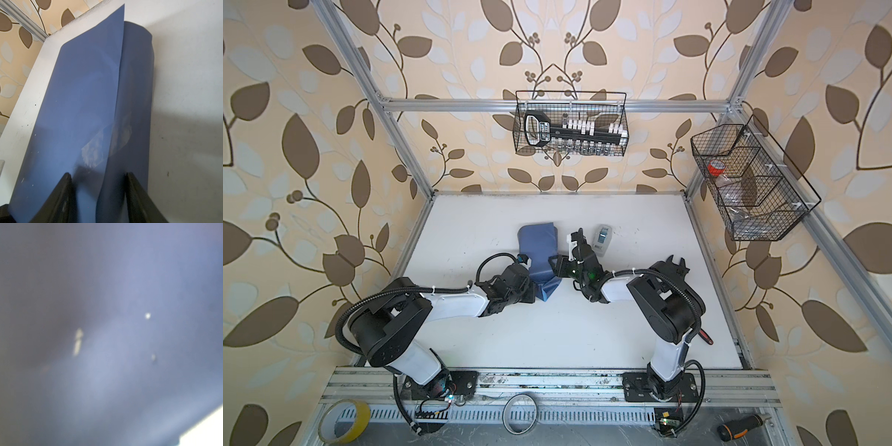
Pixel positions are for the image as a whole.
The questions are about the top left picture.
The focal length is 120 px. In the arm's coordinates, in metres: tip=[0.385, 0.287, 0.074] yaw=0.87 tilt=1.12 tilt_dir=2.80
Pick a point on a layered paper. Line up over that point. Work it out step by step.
Layered paper: at (80, 96)
Where the gripper would land: (97, 179)
Error right in the image ≈ -0.014 m
Error up in the image ≈ 0.073 m
Image right, in the arm's axes = (cos(yaw), sin(yaw)) = (cos(0.87), sin(0.87)) = (0.645, 0.764)
Image up, in the arm's axes = (-sin(yaw), cos(yaw)) = (-0.764, 0.645)
Move = error right · image right + error up · image up = -0.014 · (0.645, 0.764) + 0.073 · (-0.764, 0.645) = (-0.065, 0.036) m
New position = tip + move = (0.385, 0.287) + (-0.065, 0.036) = (0.320, 0.323) m
Distance to move = √((-0.065)² + 0.036²) = 0.074 m
Lined up to begin with (within 0.02 m)? 0.074 ≥ 0.02, so no
